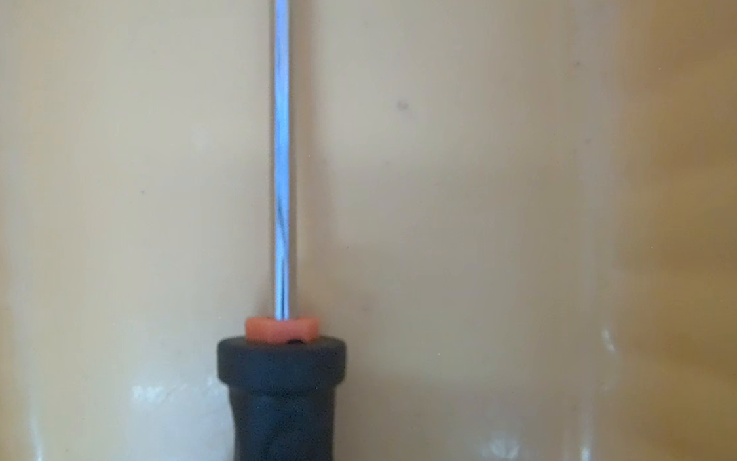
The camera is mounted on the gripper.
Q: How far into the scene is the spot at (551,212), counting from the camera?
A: 3.7 inches.
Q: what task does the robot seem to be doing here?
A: Probably picking up a screwdriver
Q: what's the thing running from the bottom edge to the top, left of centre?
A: It's a screwdriver with a black handle and a shiny metal shaft.
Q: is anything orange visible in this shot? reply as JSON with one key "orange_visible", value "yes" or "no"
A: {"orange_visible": "yes"}
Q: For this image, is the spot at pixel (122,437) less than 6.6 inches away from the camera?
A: Yep.
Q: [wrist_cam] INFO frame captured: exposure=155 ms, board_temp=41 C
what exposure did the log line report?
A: 155 ms
